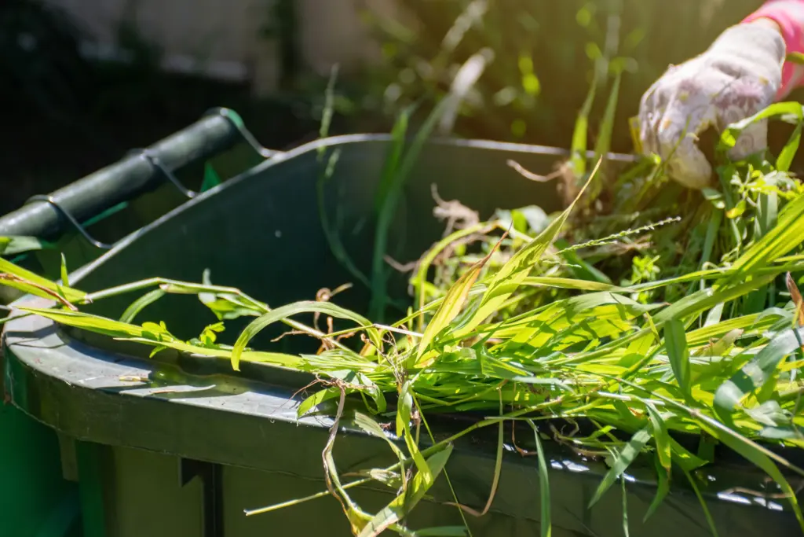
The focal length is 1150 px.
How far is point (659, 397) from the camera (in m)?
0.696
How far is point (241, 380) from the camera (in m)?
0.776
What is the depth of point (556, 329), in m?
0.745
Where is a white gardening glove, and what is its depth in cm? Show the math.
Location: (712, 100)
Opposite edges: (661, 156), (776, 31)
Size in pixels = √((776 − 661)² + (156 − 31)²) = 170 px
Physical size ≈ 14.3 cm
Distance from the camera = focal length × physical size / size in pixels = 1150 × 14.3 / 170 = 96.7 cm
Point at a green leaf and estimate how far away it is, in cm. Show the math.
Location: (516, 270)
Opposite edges: (460, 336), (598, 163)
Size in pixels = √((598 − 460)² + (336 − 163)²) = 221 px
Physical size ≈ 14.5 cm
Distance from the camera = focal length × physical size / size in pixels = 1150 × 14.5 / 221 = 75.5 cm
